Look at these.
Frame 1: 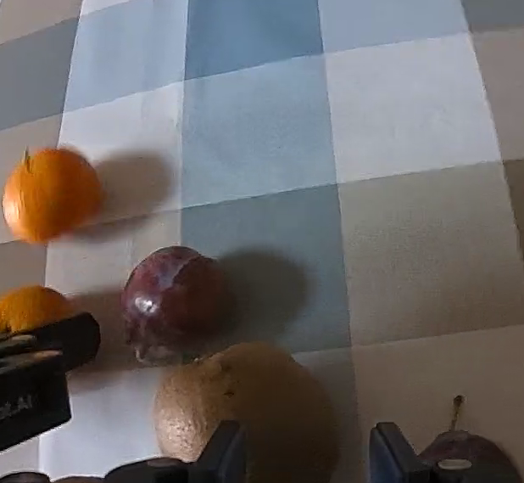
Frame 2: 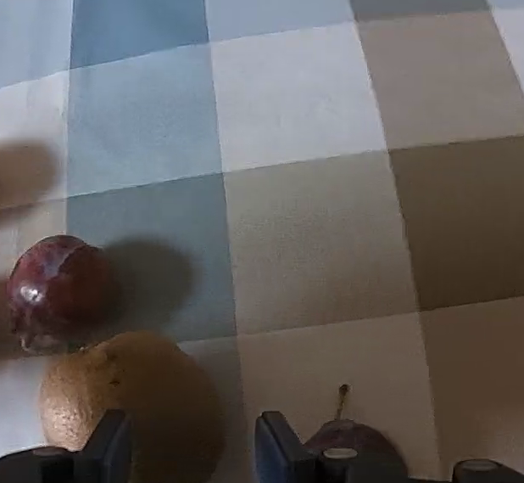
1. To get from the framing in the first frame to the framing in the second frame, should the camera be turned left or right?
right
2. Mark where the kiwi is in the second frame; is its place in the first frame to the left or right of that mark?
right
